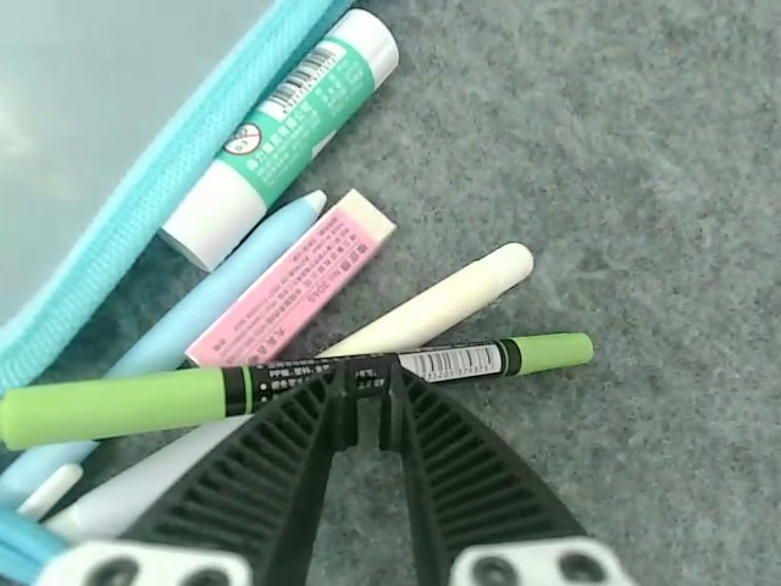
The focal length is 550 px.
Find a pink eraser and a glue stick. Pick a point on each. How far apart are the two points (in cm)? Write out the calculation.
Pink eraser: pixel (293, 293), depth ≈ 13.8 cm
Glue stick: pixel (283, 123), depth ≈ 14.5 cm
Gap across the image ≈ 4.5 cm
Depth gap = 14.5 − 13.8 = 0.7 cm
Distance = √(gap across the image² + depth gap²) = √(4.5² + 0.7²) = 4.6 cm
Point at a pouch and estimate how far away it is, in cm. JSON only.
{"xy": [86, 110], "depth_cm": 15.1}
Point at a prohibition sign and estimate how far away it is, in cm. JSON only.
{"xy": [250, 138], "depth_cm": 14.2}
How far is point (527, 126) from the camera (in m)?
0.177
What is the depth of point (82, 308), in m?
0.126
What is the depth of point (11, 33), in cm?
15.1
